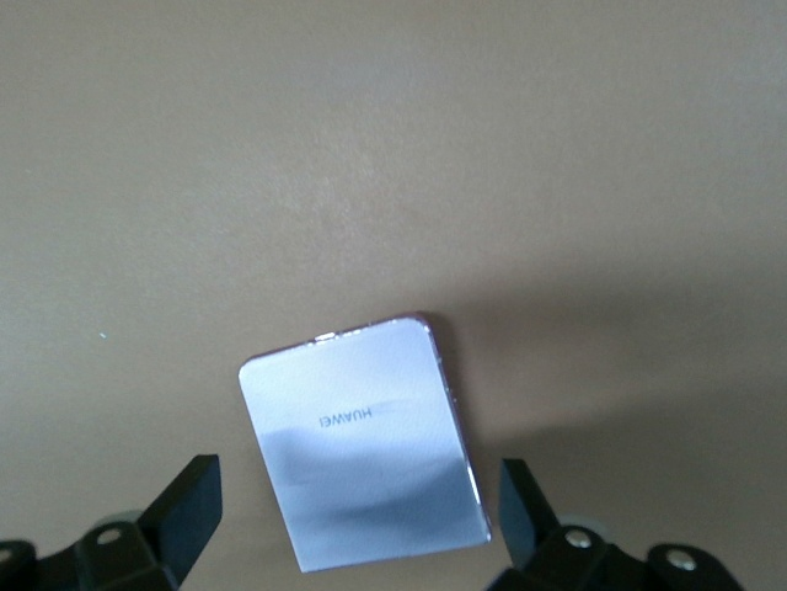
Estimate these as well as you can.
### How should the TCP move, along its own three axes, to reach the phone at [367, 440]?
right 0.0 centimetres; up 0.7 centimetres; forward 0.9 centimetres

